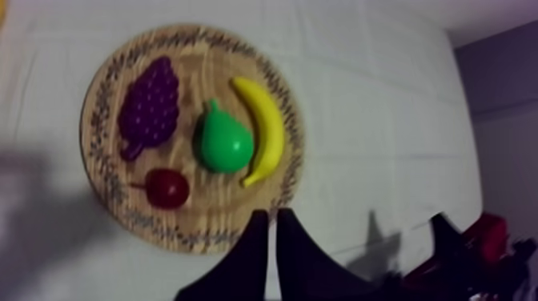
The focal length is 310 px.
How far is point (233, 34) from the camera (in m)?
0.463
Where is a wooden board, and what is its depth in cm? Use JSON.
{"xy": [200, 228], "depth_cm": 39.3}
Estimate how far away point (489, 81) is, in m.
1.057
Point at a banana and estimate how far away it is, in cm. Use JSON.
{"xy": [256, 98], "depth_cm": 43.8}
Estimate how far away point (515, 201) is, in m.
1.009
